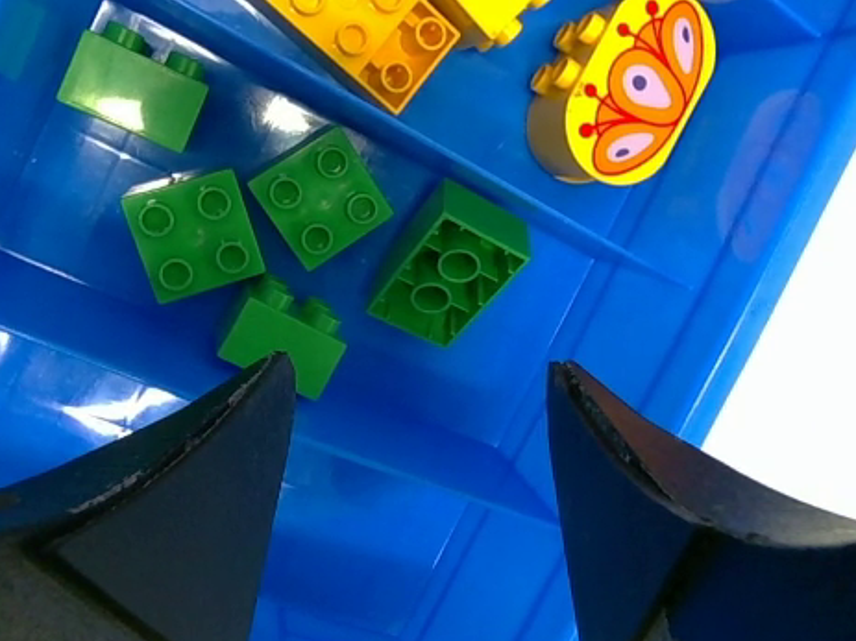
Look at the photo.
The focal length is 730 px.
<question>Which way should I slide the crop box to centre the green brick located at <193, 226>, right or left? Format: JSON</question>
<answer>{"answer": "left"}</answer>
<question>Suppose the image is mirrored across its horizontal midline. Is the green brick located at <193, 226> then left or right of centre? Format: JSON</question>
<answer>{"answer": "left"}</answer>
